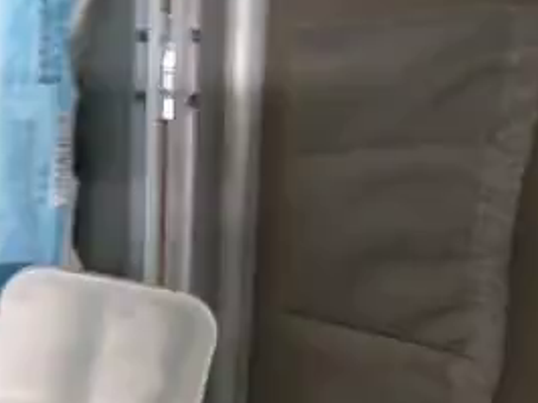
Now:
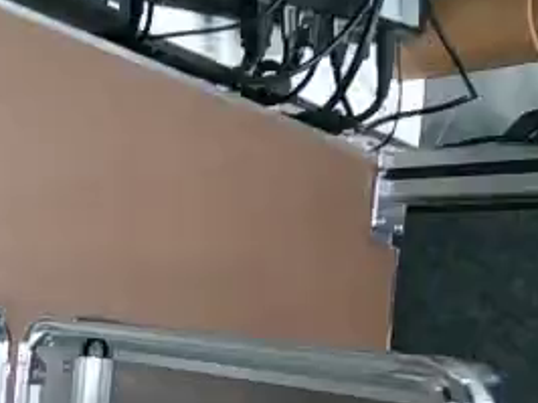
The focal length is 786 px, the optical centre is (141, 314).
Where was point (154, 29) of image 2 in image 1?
out of view
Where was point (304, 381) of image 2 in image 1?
out of view
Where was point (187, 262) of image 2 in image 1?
out of view
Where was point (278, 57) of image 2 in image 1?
out of view
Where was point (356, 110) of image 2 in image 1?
out of view
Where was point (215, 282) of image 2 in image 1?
out of view
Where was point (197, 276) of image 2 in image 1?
out of view
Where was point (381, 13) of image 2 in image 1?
out of view
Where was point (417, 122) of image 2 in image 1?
out of view
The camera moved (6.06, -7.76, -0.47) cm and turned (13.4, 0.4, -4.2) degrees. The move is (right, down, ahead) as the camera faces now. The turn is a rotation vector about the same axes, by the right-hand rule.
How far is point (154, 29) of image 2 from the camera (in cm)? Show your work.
Match in image 1: out of view, so can't triangulate
Depth by eye ~ 49.2 cm
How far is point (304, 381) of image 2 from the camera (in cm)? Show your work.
Match in image 1: out of view, so can't triangulate
Depth by eye ~ 24.1 cm
